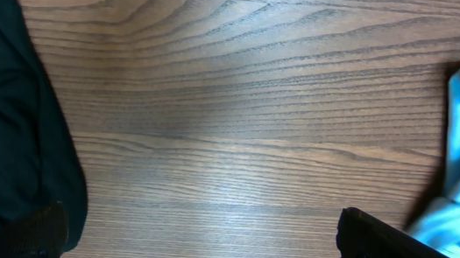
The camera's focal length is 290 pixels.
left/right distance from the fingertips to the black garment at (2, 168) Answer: Left by 183 mm
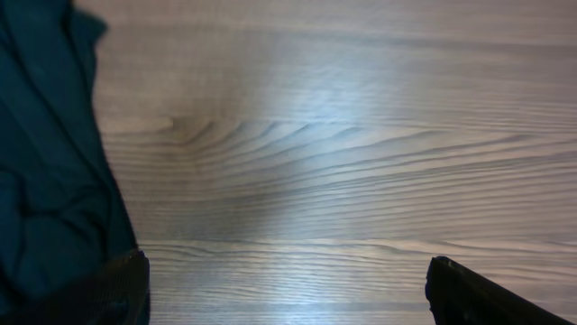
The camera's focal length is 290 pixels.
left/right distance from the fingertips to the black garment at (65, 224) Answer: Left by 211 mm
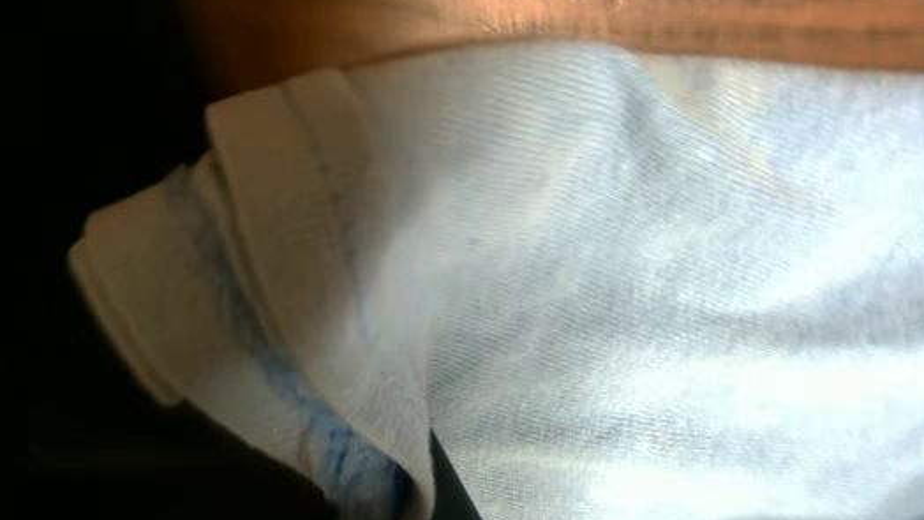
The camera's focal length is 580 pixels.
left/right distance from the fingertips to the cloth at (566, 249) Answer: Right by 29 mm
